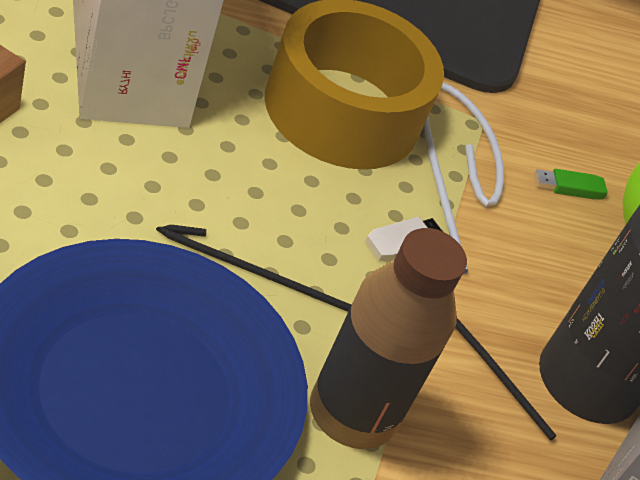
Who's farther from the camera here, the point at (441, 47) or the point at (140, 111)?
point at (441, 47)
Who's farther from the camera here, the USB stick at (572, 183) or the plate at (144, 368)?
USB stick
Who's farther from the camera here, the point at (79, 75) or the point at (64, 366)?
point at (79, 75)
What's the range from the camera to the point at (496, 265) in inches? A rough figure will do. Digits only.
29
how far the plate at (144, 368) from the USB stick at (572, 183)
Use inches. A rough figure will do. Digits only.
13
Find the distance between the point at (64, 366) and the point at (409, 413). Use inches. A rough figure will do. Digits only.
7
